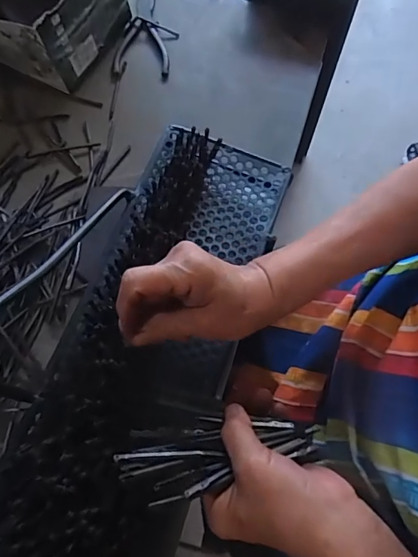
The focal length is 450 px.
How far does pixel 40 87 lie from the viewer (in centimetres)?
61.6

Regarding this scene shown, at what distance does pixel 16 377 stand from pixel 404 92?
146.9cm

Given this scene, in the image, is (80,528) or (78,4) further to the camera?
(78,4)

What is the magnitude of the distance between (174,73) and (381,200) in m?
0.409

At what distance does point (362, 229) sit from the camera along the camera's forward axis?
341 mm

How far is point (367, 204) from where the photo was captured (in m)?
0.345

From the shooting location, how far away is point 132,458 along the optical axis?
12.20 inches

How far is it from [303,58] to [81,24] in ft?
1.040

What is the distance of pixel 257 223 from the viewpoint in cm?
45.4

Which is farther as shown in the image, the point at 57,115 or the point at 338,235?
the point at 57,115

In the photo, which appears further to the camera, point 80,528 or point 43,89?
point 43,89

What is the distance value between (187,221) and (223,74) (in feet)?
0.963

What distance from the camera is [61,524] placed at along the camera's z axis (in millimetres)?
328

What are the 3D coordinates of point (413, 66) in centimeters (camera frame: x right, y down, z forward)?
(65.7, -68.6, 143.4)

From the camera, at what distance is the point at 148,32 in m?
0.643

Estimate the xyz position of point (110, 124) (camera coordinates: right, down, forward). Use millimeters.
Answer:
(-134, -211, 593)

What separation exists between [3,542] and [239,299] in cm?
24.4

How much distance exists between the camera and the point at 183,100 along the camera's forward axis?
2.017 feet

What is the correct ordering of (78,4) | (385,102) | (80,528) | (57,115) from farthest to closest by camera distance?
(385,102)
(57,115)
(78,4)
(80,528)

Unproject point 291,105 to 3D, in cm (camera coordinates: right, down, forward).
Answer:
(11.4, -24.2, 61.6)

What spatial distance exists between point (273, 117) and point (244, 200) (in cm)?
20.9

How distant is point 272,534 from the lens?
287 millimetres

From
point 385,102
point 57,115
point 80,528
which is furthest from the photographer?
point 385,102
